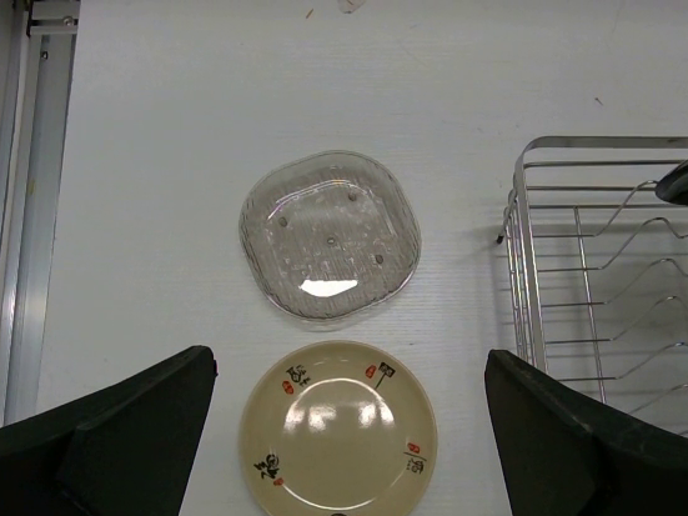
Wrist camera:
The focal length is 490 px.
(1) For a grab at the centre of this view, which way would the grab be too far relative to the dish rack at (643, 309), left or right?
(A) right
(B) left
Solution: B
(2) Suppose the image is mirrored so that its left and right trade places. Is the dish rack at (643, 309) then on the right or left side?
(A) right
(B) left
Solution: B
